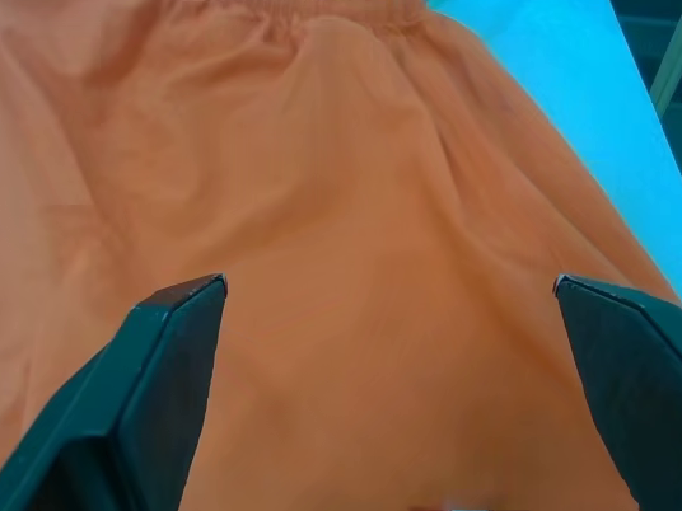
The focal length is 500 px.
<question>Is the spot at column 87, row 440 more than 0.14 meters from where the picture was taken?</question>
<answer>nope</answer>
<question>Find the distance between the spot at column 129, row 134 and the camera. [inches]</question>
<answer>10.2 inches</answer>
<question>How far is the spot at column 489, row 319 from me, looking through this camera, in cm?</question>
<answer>18.8 centimeters</answer>
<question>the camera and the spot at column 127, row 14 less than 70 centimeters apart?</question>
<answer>yep</answer>
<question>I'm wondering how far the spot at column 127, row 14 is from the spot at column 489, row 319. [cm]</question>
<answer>25.4 centimeters</answer>
